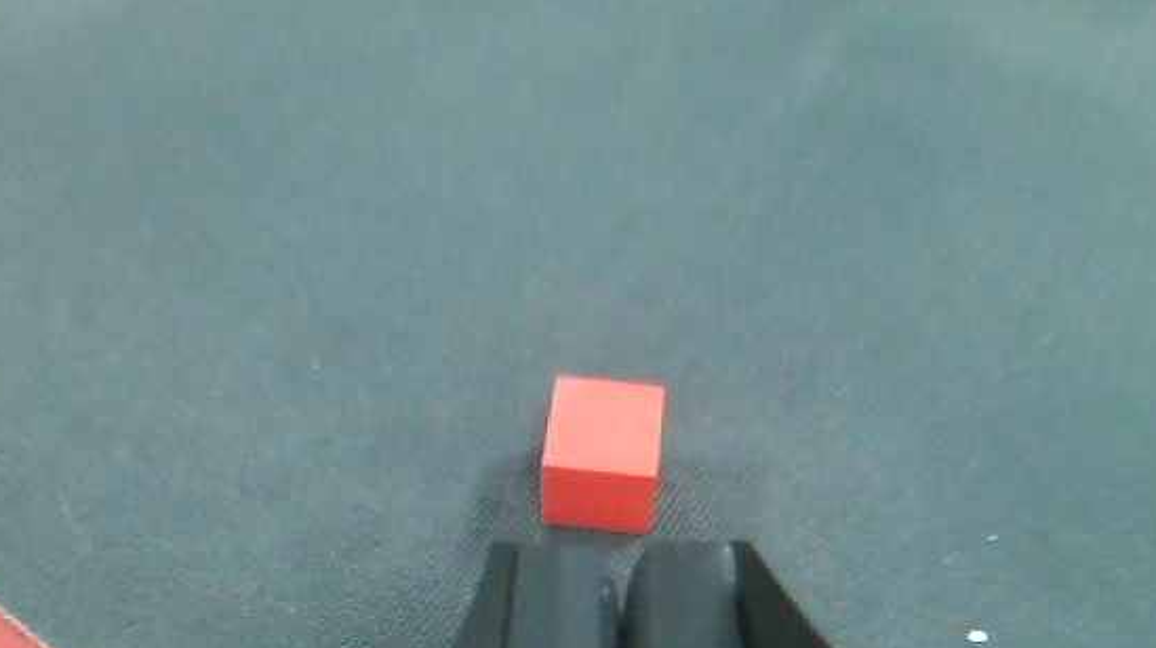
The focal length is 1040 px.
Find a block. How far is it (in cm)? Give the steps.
Position in the image: (603, 453)
Endpoints: (595, 528), (609, 379)
Size in pixels = √((609 - 595)² + (528 - 379)²) = 150 px
Real size ≈ 4.5 cm
Depth = focal length × real size / size in pixels = 1040 × 4.5 / 150 = 31.2 cm
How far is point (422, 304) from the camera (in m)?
0.382
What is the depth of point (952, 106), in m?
0.473
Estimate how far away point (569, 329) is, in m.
0.376
